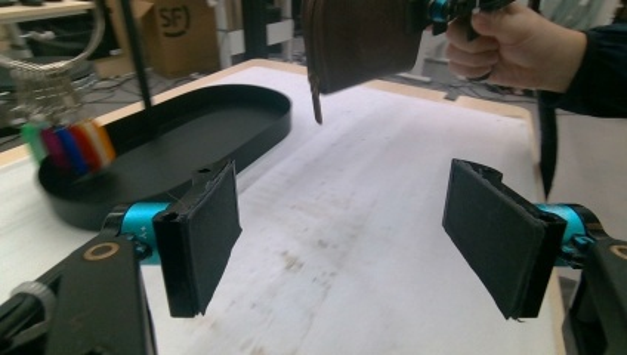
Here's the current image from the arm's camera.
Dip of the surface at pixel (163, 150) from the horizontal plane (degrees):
0 deg
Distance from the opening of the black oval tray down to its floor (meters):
0.028 m
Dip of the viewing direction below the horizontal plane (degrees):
35 deg
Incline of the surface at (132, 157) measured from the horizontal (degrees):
2 deg
